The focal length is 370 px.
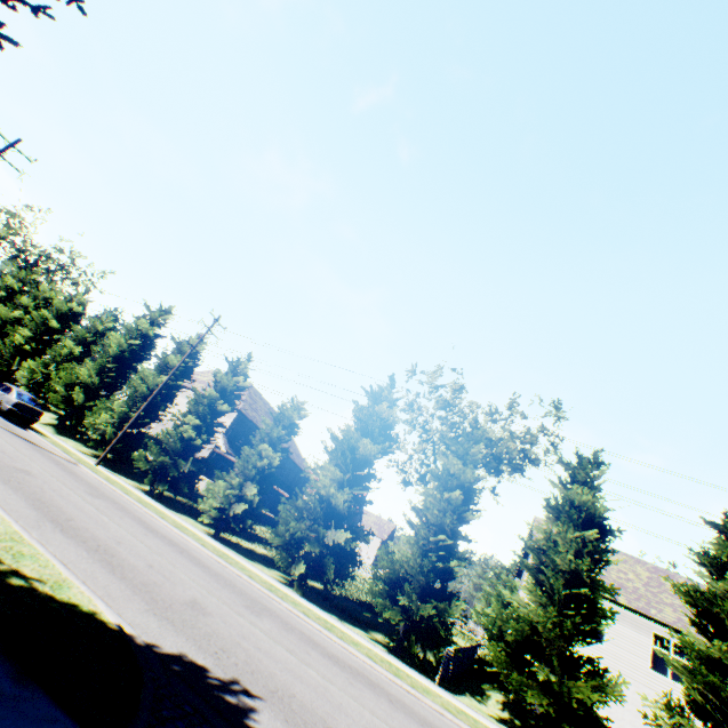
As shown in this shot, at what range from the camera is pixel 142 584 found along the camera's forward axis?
25.7 feet

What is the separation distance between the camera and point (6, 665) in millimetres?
3565

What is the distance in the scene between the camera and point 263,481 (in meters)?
21.8

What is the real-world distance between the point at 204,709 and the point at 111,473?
2113 centimetres

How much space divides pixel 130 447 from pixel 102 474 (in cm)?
662

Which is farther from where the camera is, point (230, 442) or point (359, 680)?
point (230, 442)

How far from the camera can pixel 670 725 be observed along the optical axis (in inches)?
505

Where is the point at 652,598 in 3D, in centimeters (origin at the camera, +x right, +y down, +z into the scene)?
(1818, 1484, 2308)

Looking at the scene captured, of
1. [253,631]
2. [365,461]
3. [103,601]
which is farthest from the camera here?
[365,461]

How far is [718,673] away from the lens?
13003 millimetres

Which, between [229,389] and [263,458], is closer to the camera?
[263,458]

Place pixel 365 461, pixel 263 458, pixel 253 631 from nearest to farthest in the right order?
pixel 253 631 → pixel 365 461 → pixel 263 458

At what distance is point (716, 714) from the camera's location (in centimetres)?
1288

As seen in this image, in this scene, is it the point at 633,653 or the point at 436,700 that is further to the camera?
the point at 633,653

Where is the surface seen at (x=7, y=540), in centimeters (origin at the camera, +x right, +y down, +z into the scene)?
(-600, 298, 614)

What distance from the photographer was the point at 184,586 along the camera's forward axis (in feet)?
30.0

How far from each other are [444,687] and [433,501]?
694cm

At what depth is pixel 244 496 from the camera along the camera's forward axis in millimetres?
20437

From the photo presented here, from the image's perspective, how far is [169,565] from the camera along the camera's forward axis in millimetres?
10277

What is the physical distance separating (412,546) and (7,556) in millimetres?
15009

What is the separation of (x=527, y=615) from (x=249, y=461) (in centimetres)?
1542

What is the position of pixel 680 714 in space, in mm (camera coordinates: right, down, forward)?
(11055, 12280, 12766)

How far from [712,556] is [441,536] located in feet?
34.5
